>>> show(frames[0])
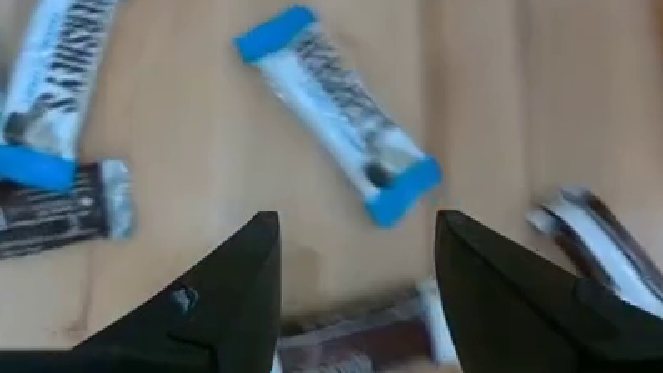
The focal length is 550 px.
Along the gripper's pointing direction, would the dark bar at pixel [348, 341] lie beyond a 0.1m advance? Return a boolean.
false
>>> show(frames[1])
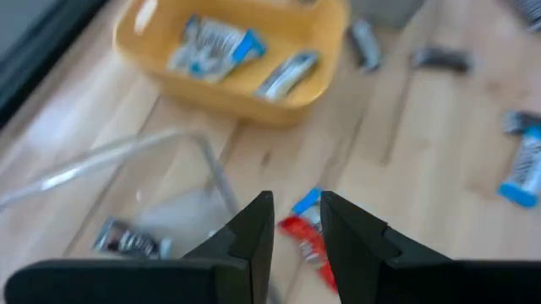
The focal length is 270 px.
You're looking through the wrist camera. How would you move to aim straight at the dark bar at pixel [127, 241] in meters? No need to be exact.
left: 0.15 and down: 0.11
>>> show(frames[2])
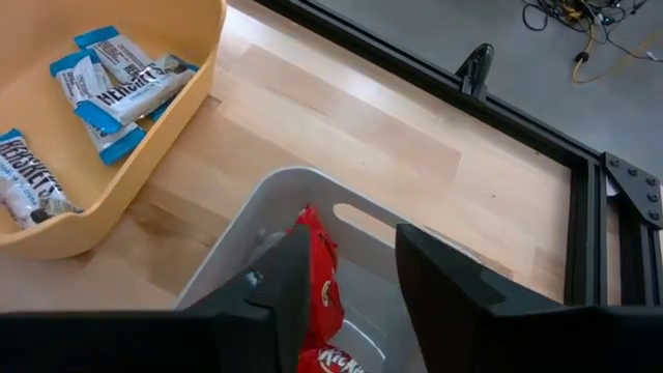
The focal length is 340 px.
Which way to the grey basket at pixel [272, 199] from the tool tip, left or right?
left
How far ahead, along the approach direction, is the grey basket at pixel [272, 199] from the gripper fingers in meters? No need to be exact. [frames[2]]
0.07
